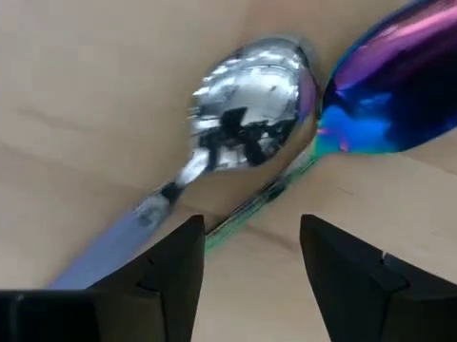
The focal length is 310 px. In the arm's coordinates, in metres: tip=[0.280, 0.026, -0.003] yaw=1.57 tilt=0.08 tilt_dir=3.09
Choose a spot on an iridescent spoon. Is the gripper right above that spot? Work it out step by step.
Iridescent spoon: at (445, 55)
Spot straight below the gripper: (255, 214)
Gap right in the image ≈ 0.053 m
Gap up in the image ≈ 0.056 m
Image right, in the arm's axes = (cos(yaw), sin(yaw)) = (cos(1.57), sin(1.57)) = (0.001, 1.000)
Image up, in the arm's axes = (-sin(yaw), cos(yaw)) = (-1.000, 0.001)
Move = gap right * image right + gap up * image up = 0.053 * (0.001, 1.000) + 0.056 * (-1.000, 0.001) = (-0.056, 0.053) m
Target = tip + move = (0.280, 0.026) + (-0.056, 0.053) = (0.224, 0.079) m
Length of the move = sqrt((-0.056)^2 + 0.053^2) = 0.077 m
Lined up (within 0.02 m)? 0.077 >= 0.02, so no
